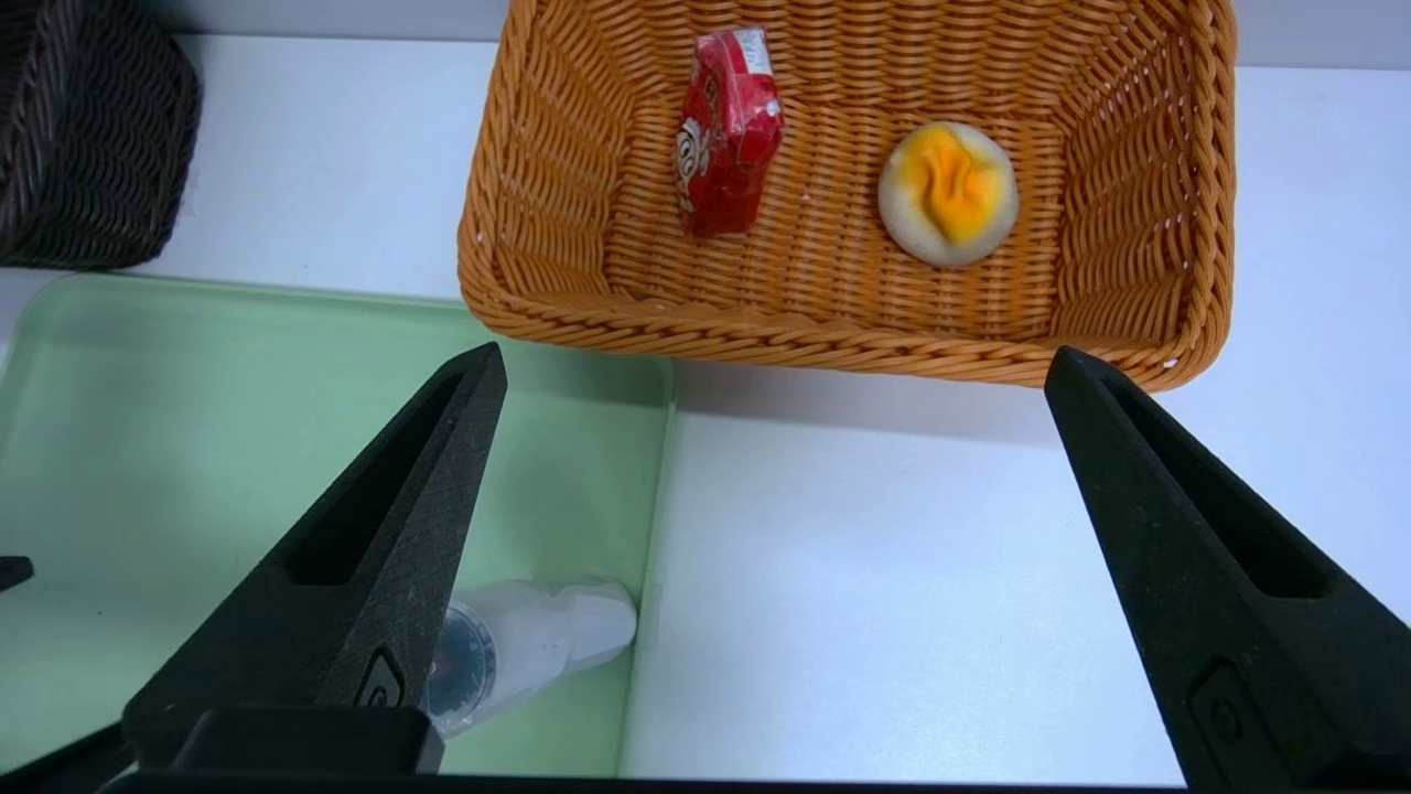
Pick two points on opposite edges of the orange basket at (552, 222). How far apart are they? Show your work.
Real size ~ 29.6 cm
Opposite edges: (467, 191), (1234, 197)
Apparent size = sqrt((1234 - 467)**2 + (197 - 191)**2) = 767 px
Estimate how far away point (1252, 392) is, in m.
0.331
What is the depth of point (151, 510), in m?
0.380
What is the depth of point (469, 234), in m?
0.295
